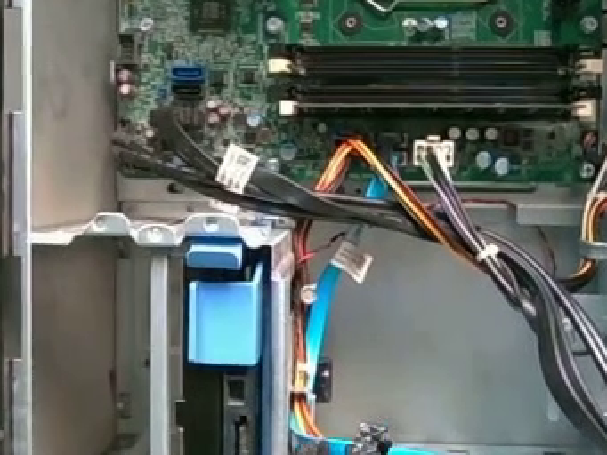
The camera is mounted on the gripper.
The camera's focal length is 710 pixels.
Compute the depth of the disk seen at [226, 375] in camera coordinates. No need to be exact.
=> The disk seen at [226, 375] sits about 23 cm away.
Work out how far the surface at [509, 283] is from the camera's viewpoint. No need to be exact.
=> Somewhere near 30 cm.
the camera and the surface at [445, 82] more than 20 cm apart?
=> Yes.
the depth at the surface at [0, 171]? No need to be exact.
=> Around 21 cm.
